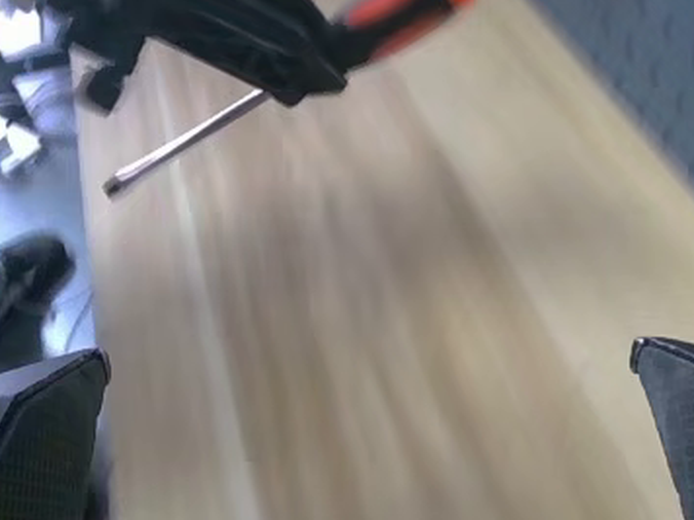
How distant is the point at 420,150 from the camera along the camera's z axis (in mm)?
403

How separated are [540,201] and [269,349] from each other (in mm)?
151

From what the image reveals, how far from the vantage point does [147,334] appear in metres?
0.332

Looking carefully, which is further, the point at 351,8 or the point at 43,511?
the point at 351,8

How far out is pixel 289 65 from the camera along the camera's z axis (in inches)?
10.56

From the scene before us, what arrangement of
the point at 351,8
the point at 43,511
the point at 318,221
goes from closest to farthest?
the point at 43,511 → the point at 351,8 → the point at 318,221

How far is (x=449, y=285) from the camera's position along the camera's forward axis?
13.45 inches

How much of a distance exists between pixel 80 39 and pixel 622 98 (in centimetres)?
28.9

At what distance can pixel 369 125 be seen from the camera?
41.9 centimetres

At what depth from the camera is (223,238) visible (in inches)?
14.46

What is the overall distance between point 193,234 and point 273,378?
0.095 m

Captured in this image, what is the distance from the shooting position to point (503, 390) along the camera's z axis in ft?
0.999

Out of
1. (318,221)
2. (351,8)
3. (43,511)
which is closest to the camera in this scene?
(43,511)

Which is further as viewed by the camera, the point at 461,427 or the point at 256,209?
the point at 256,209

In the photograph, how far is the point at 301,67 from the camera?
0.881 ft

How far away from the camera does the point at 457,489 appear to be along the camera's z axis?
27.7 centimetres

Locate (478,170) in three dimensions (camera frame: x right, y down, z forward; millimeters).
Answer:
(65, -44, 391)

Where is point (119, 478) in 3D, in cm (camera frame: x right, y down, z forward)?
(-8.7, 8.4, 28.6)

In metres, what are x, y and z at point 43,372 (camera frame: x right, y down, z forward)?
(-0.035, 0.013, 0.087)

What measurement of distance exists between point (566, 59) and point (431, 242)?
0.167 metres

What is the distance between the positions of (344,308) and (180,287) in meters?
0.077

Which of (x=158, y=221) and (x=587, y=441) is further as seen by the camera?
(x=158, y=221)

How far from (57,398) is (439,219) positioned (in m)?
0.297
